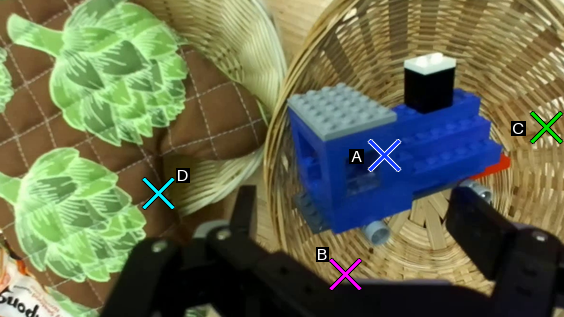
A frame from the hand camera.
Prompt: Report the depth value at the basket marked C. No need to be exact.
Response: approx. 18 centimeters

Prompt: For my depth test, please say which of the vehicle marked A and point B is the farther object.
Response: point B

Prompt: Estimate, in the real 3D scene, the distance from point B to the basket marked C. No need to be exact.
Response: approx. 14 centimeters

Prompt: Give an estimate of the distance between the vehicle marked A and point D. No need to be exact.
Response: approx. 12 centimeters

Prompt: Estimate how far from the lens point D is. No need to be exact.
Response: approx. 20 centimeters

